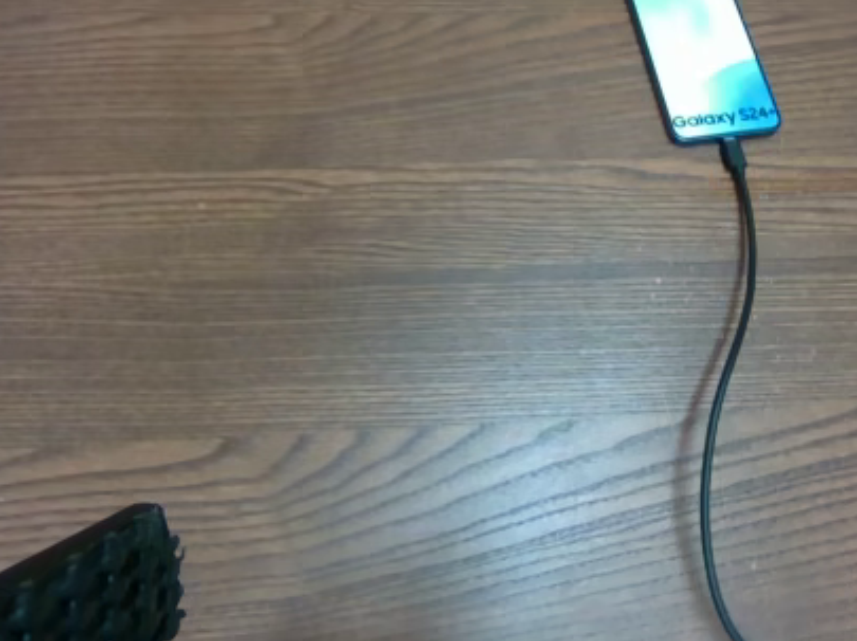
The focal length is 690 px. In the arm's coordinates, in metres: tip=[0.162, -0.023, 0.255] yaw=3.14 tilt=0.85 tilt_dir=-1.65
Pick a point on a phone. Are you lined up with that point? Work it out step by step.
Phone: at (709, 79)
Where the gripper would land, going straight down: (455, 571)
Error right in the image ≈ 0.157 m
Error up in the image ≈ 0.304 m
Image right, in the arm's axes = (cos(yaw), sin(yaw)) = (cos(3.14), sin(3.14)) = (-1.000, 0.002)
Image up, in the arm's axes = (-sin(yaw), cos(yaw)) = (-0.002, -1.000)
Move = error right × image right + error up × image up = 0.157 × (-1.000, 0.002) + 0.304 × (-0.002, -1.000) = (-0.158, -0.304) m
New position = tip + move = (0.162, -0.023) + (-0.158, -0.304) = (0.004, -0.327) m
Distance to move = √((-0.158)² + (-0.304)²) = 0.343 m
Lined up (within 0.02 m)? 0.343 ≥ 0.02, so no
